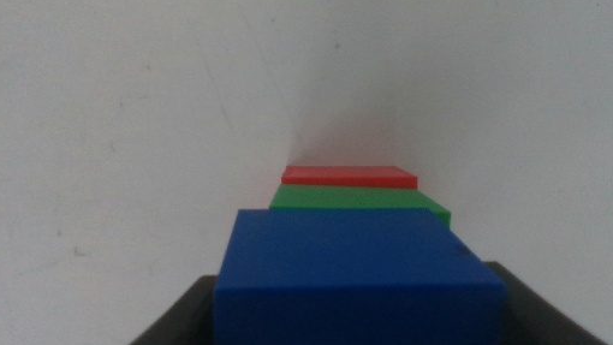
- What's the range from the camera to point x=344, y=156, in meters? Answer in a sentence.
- The depth of point x=344, y=156 is 0.244 m.
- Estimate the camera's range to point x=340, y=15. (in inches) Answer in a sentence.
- Looking through the camera, point x=340, y=15 is about 9.4 in away.
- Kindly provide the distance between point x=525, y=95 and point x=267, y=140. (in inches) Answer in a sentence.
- Going straight from point x=525, y=95 to point x=267, y=140 covers 4.6 in.
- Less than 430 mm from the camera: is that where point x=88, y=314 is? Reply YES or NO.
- YES
